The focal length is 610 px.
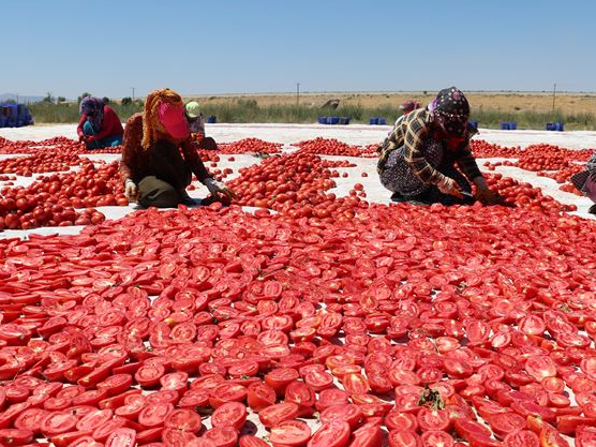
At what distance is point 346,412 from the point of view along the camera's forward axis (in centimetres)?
257

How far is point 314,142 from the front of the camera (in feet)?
54.9

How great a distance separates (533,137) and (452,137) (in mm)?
15380

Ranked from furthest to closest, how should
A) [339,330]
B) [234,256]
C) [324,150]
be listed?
[324,150]
[234,256]
[339,330]

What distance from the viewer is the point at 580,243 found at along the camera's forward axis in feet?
18.0

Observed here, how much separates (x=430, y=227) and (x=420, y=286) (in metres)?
1.97

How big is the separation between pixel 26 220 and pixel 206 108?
39561 millimetres

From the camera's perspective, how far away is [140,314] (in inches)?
139

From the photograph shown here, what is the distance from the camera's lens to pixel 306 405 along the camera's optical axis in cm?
268

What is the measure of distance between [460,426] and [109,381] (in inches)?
62.5

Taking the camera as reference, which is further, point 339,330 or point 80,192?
point 80,192

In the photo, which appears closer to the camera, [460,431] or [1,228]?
[460,431]

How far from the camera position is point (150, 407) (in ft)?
8.48

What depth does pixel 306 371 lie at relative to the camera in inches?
116

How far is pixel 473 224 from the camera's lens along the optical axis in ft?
20.3

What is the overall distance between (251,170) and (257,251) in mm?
5767

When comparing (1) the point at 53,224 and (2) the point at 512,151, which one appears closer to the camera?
(1) the point at 53,224

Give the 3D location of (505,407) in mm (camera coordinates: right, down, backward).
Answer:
(941, 837, -2726)

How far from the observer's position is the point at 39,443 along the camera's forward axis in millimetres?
2413

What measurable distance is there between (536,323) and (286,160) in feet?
26.9

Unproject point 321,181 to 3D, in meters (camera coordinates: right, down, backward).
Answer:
(0.36, -0.66, -9.76)

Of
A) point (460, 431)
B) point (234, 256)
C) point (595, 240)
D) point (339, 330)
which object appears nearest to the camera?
point (460, 431)

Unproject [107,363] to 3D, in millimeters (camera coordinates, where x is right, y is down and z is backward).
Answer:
(-930, 686, -2919)
